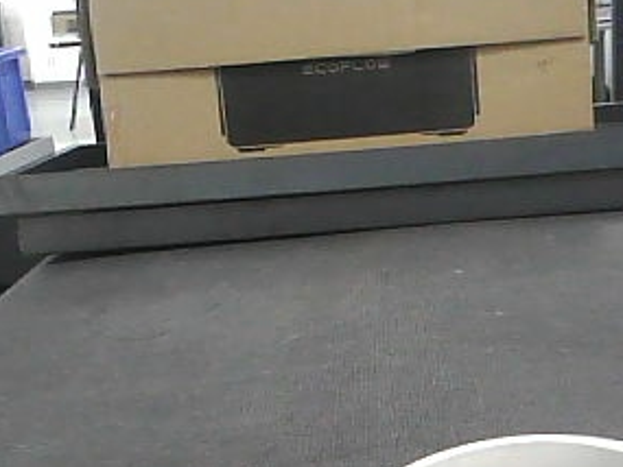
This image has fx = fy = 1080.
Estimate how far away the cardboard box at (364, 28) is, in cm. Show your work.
True size ~ 46.4 cm
Edge pixels: (96, 52), (589, 9)
Size in pixels = sqrt((589 - 96)**2 + (52 - 9)**2) = 495 px
Depth = focal length * true size / size in pixels = 1080 * 46.4 / 495 = 101.2 cm
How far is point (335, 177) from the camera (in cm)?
101.9
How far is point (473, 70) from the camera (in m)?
1.016
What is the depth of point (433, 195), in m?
1.027
